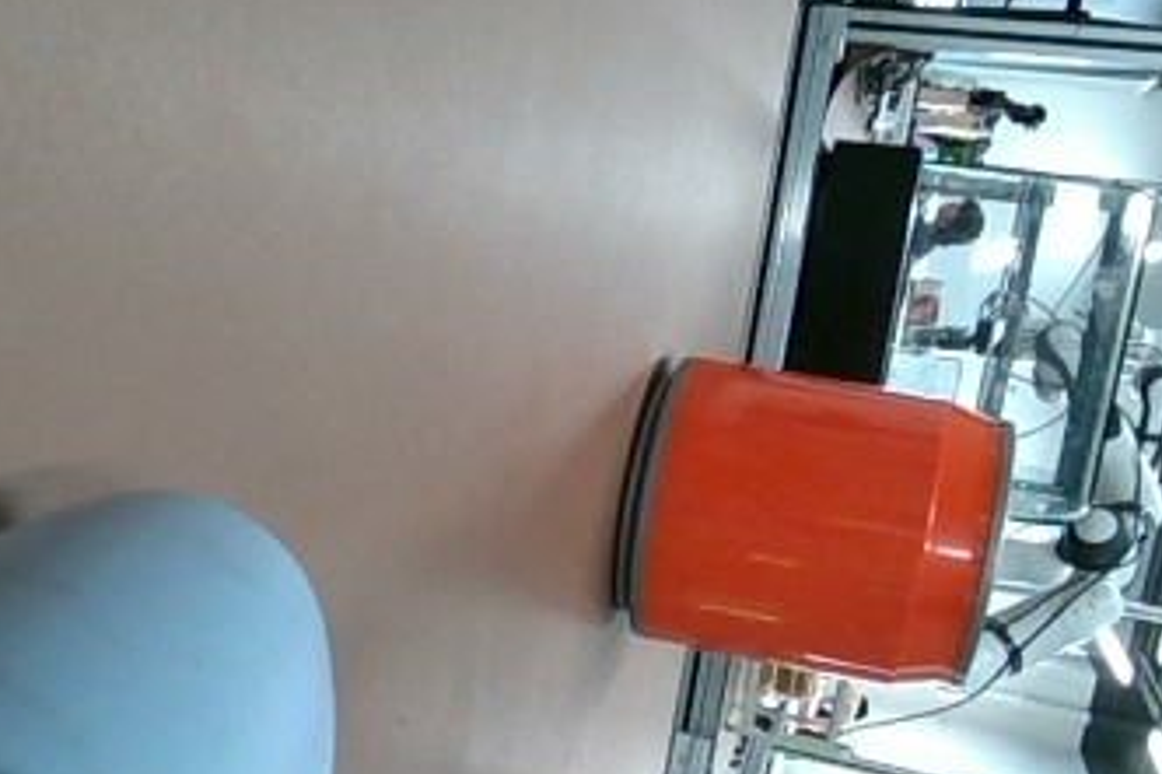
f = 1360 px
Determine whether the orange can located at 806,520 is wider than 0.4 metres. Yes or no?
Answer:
No.
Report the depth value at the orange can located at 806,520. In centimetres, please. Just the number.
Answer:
75.8
